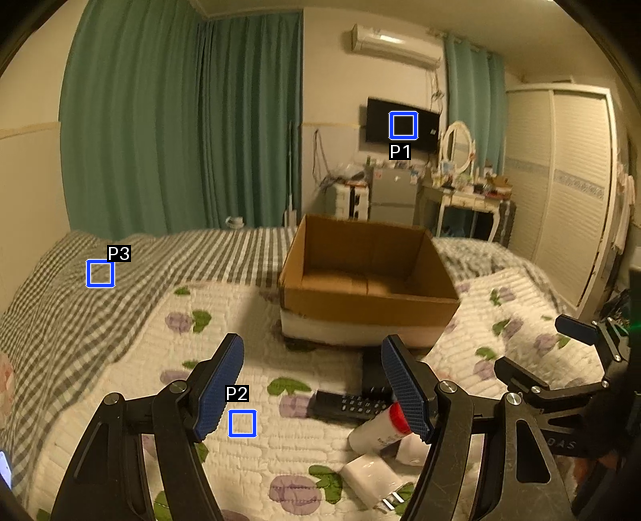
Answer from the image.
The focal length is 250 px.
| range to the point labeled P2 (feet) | 0.7 |
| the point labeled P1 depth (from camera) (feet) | 6.0 |
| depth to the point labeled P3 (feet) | 1.2 |
